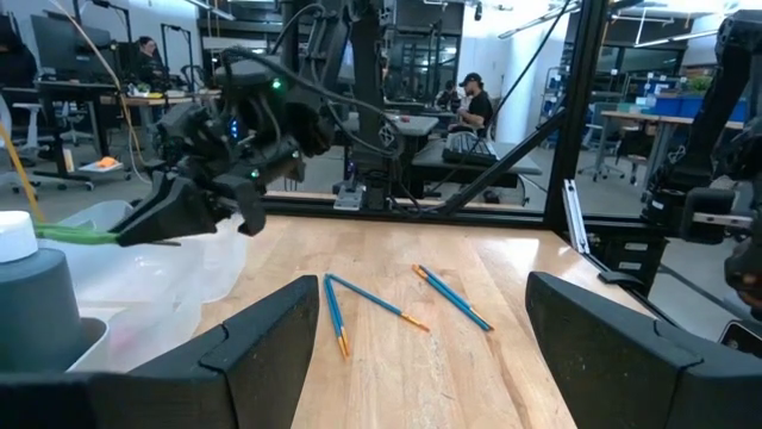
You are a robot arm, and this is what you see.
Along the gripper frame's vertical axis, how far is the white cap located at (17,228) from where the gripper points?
down by 22 millimeters

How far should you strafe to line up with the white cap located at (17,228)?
left by 215 millimeters

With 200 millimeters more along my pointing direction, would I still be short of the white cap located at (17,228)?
nope

